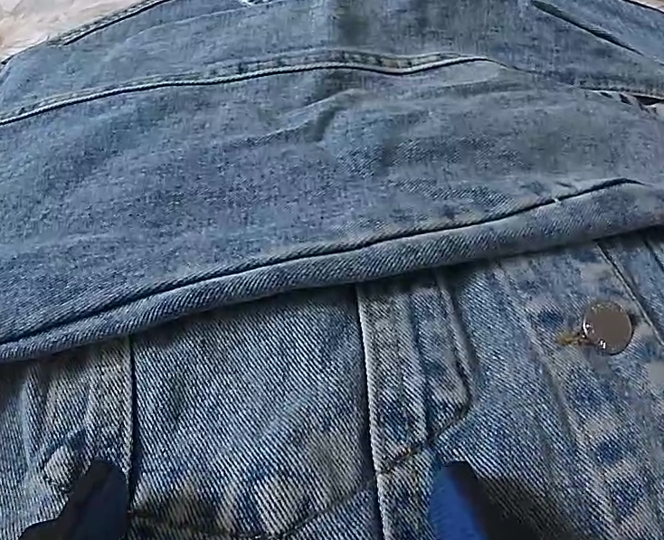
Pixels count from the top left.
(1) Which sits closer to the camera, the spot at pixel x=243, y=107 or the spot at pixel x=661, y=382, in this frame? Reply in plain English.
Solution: Pretty sure it's the spot at pixel x=661, y=382.
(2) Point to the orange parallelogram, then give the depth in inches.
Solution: I can't see the orange parallelogram here.
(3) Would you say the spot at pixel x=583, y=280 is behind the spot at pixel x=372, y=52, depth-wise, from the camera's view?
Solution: Nope.
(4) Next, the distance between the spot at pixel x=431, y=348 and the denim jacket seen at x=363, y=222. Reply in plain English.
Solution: Straight line: 2 inches.
